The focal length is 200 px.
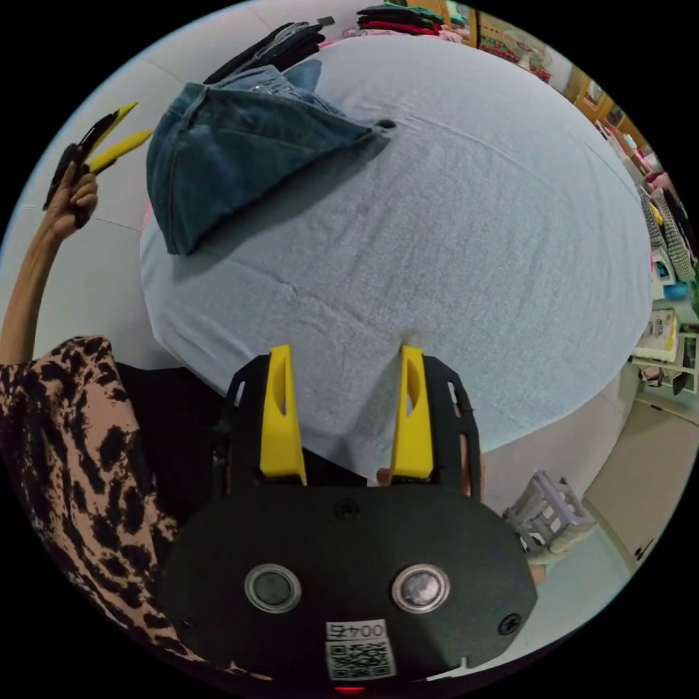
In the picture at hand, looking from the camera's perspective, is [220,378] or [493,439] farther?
[220,378]

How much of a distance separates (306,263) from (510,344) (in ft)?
0.665

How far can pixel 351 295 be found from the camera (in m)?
0.174

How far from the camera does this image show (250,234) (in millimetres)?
188

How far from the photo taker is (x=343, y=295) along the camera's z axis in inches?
6.89

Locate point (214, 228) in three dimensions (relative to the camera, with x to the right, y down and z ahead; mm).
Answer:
(-174, -167, 197)

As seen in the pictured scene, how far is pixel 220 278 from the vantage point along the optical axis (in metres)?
0.202

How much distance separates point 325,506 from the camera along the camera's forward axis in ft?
0.147

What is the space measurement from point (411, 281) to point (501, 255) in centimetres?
9.2

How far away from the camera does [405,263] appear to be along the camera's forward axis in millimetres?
160

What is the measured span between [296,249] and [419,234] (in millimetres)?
116

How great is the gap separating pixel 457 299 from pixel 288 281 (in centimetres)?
15.6

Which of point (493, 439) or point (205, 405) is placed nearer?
point (493, 439)

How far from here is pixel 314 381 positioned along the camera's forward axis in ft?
0.629

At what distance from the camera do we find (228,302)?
204mm

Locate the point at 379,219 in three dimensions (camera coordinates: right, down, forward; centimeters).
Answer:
(2.9, -12.6, 15.9)

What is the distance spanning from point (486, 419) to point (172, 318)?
41.6 centimetres

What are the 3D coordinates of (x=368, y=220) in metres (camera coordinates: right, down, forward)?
(0.018, -0.125, 0.161)

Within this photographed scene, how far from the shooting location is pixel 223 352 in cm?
21.4

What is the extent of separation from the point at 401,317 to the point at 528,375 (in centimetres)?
13.5
